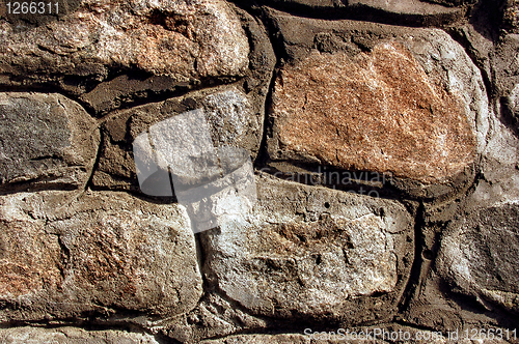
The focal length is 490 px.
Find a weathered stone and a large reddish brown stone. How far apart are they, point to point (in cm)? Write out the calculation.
Weathered stone: pixel (312, 253), depth ~ 70.2 cm
Large reddish brown stone: pixel (369, 115), depth ~ 71.0 cm
Offset in the image plane ~ 21.3 cm
Depth offset = 71.0 - 70.2 = 0.8 cm
Total distance = sqrt(offset in the image plane**2 + depth offset**2) = sqrt(21.3**2 + 0.8**2) = 21.3 cm
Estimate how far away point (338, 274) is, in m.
0.71
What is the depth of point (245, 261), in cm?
69.5
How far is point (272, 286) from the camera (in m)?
0.70
